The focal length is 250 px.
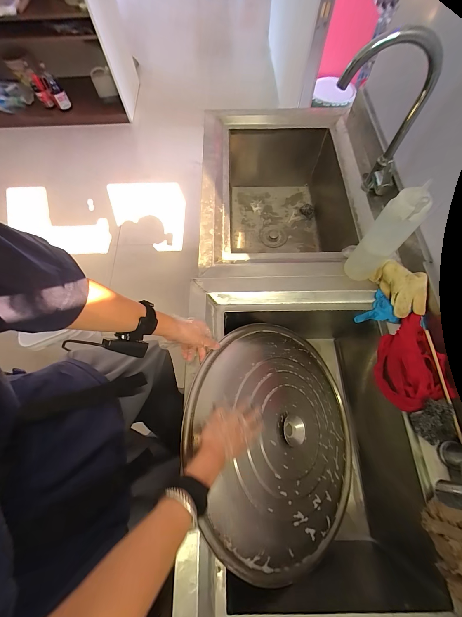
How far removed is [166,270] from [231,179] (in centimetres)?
70.0

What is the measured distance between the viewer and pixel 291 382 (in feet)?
2.048

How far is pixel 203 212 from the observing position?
71.4 cm

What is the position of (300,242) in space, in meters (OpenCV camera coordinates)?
(0.277, -0.265, 0.996)

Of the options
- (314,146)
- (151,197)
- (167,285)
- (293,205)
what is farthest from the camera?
(151,197)

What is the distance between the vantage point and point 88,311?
1.022 ft

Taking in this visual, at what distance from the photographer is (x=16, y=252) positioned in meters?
0.234

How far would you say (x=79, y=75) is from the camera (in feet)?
6.510

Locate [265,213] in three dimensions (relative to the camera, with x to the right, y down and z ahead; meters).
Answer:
(0.148, -0.408, 1.066)

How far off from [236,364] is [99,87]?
2596 mm

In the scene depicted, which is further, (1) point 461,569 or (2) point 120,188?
(2) point 120,188

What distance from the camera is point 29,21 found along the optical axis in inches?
59.68

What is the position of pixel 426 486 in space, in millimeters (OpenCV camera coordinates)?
(374, 340, 476)

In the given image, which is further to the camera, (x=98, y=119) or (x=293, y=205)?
(x=98, y=119)

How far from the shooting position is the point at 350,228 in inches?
39.65

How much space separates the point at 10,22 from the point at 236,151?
1.935 meters

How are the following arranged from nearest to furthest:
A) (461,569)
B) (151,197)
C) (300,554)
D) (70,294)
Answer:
(70,294) → (461,569) → (300,554) → (151,197)

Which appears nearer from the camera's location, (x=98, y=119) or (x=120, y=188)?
(x=120, y=188)

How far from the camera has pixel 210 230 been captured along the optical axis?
688mm

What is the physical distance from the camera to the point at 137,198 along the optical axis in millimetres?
1703

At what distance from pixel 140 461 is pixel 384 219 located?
0.691 metres

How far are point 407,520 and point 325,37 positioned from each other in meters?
2.333

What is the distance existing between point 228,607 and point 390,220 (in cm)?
71.8
